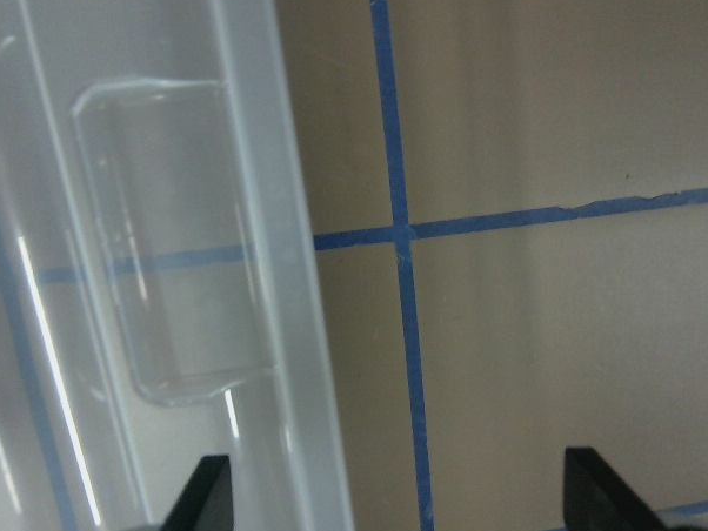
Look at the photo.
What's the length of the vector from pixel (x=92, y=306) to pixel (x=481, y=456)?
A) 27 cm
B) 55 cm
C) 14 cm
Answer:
A
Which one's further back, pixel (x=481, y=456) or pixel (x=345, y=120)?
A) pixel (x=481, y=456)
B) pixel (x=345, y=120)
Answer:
A
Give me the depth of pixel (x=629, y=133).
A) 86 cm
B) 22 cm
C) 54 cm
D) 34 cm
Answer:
D
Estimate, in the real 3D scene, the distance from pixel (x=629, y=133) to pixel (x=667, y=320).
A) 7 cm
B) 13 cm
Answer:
B
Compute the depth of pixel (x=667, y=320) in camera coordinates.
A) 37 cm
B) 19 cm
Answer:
A
